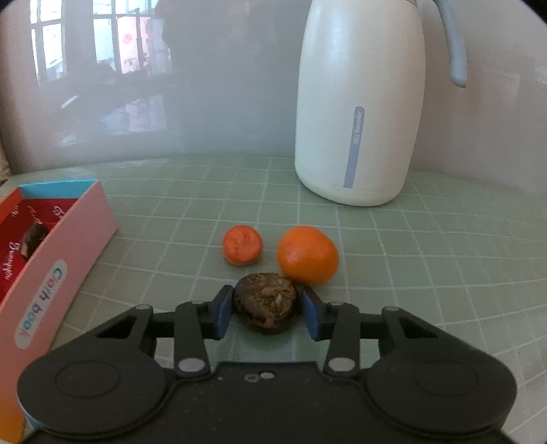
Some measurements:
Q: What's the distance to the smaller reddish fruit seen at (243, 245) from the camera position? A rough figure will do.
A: 18 centimeters, roughly.
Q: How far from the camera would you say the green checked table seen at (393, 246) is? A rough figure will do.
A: The depth is 20 centimeters.
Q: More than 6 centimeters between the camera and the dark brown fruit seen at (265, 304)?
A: yes
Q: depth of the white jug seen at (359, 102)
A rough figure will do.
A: About 18 centimeters.
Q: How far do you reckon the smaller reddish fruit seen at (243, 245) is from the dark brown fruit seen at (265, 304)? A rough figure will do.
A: I get 7 centimeters.
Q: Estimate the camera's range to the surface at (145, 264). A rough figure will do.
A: Estimated at 19 centimeters.
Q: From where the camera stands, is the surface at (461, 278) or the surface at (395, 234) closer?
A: The surface at (461, 278) is the nearer one.
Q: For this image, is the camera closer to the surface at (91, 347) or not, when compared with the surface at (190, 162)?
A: yes
